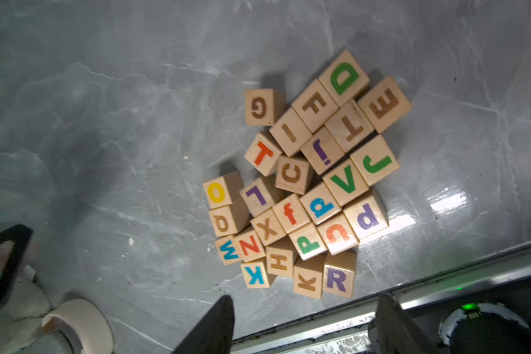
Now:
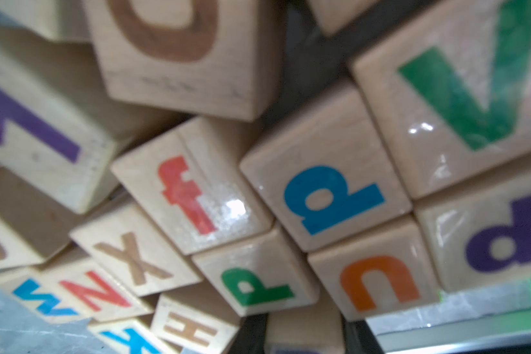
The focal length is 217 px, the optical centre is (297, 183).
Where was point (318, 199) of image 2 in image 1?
[318, 206]
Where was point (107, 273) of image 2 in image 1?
[256, 235]
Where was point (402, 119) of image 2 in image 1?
[333, 187]
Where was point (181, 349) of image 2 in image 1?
[270, 280]
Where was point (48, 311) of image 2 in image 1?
[228, 256]
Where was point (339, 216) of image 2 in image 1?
[324, 212]
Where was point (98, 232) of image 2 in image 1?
[259, 219]
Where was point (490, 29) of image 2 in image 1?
[343, 172]
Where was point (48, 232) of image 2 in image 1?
[240, 223]
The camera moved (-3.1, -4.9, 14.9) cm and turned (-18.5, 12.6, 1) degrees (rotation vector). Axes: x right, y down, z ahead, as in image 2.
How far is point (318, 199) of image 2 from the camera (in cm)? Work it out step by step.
Match in image 1: (318, 206)
Lens distortion: small
Without the rotation = (318, 206) rotated by (18.5, -12.6, -1) degrees = (269, 135)
Disparity in y = 135 - 199 = -64 px
Pixels from centre = 135 - 183 = -48 px
Depth = (focal length * move down - pixels from centre * move ahead) / disparity = (217 * (-4.9) - (-48) * 14.9) / (-64) = (-1063.3 - (-715.2)) / (-64) = -348.1 / (-64) = 5.4 cm
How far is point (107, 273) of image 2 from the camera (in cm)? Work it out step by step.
Match in image 1: (256, 235)
Lens distortion: small, but non-square pixels can throw off triangulation
Depth: about 7.2 cm
